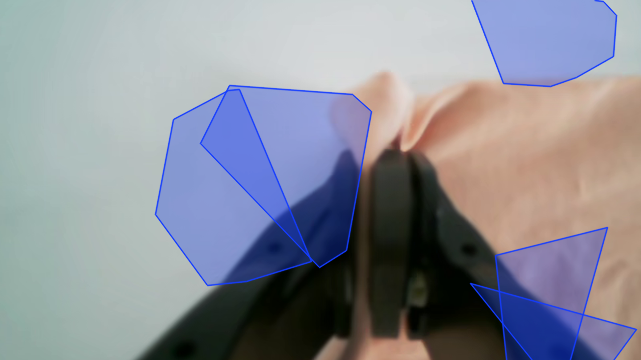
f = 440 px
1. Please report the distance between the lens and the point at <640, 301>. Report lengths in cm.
15.0cm.
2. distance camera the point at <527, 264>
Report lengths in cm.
15.3cm.
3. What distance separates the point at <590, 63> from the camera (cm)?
17.8cm.
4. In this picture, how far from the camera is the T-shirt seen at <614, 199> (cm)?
15.4cm.
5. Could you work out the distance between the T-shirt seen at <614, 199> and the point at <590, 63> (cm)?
6.2cm.
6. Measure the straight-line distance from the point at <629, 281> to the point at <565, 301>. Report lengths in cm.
2.7cm.
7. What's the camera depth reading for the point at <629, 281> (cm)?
15.1cm.
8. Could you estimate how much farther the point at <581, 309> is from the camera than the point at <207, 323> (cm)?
8.3cm.
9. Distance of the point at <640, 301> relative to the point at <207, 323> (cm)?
16.3cm.
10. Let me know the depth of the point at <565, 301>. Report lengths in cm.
15.2cm.
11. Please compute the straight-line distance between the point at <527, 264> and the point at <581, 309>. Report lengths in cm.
2.8cm.
